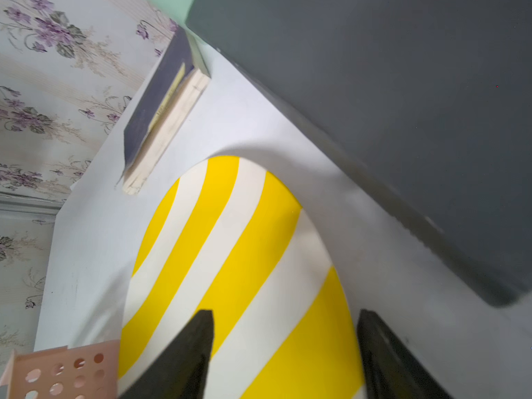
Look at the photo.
Question: How big is the sideways gap from the hand to the round plate at (234, 265), and which way (cm)? Reply in plain English.
Answer: From here, 3.3 cm to the left.

Question: Robot self-check: advance 10 cm in gripper direction; still short of the round plate at (234, 265)? Write 1 for yes and 0 for no.
Answer: 0

